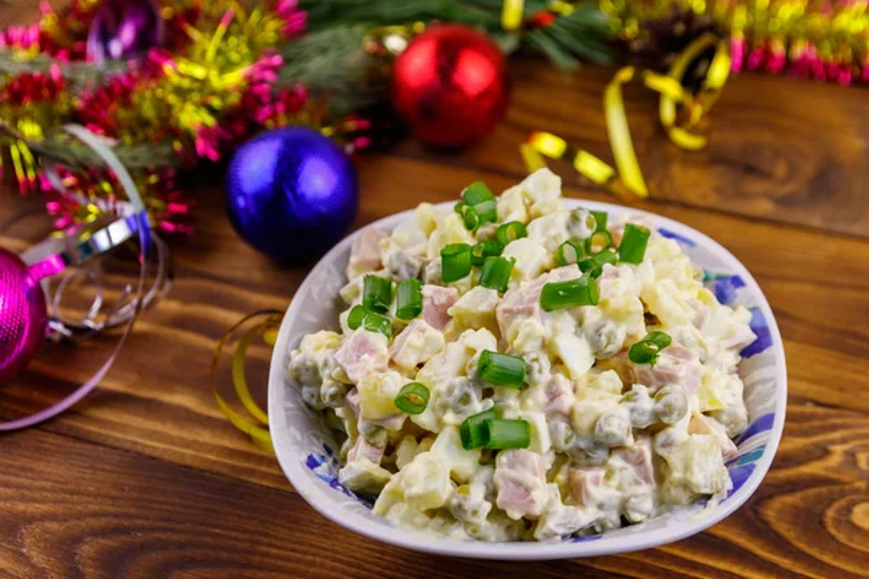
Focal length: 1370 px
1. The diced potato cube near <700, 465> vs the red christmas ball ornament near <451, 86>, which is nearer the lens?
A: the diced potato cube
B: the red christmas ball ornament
A
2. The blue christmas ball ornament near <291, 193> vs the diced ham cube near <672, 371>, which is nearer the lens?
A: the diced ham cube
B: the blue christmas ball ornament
A
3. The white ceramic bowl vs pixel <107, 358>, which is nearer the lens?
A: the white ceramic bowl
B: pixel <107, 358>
A
